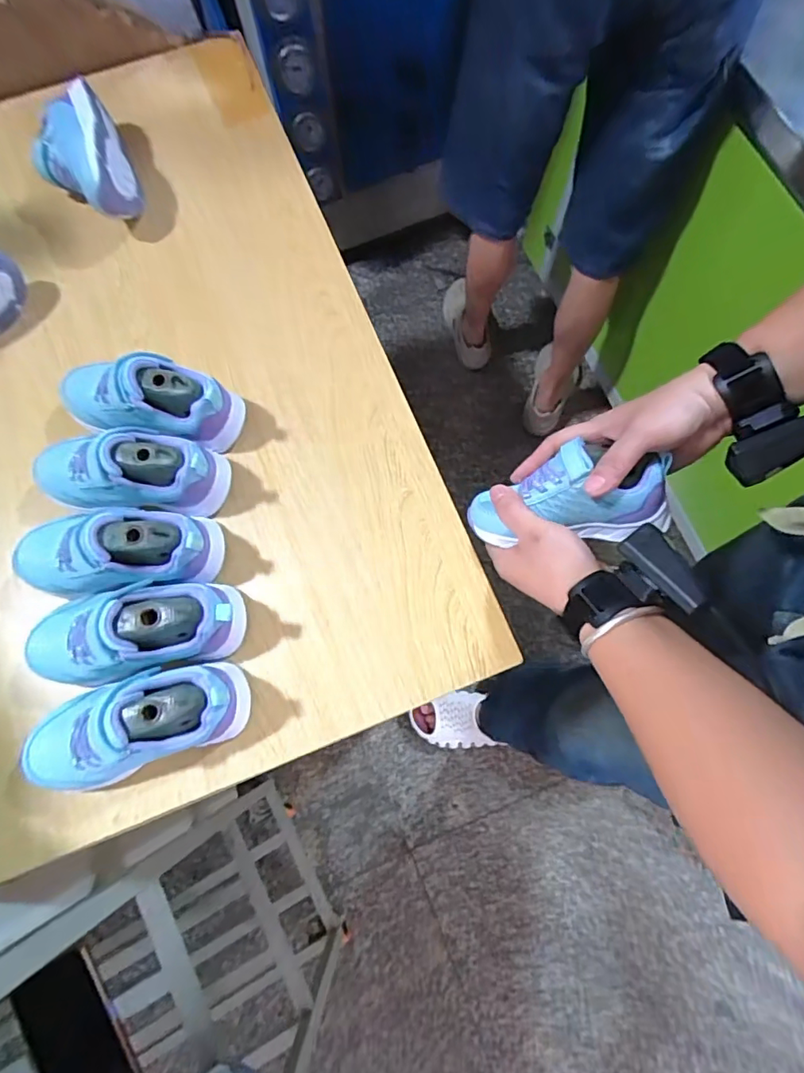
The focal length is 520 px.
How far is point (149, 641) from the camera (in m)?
0.369
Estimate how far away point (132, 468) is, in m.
0.408
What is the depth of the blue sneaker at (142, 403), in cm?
45.8
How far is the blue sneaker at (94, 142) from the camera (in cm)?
52.8
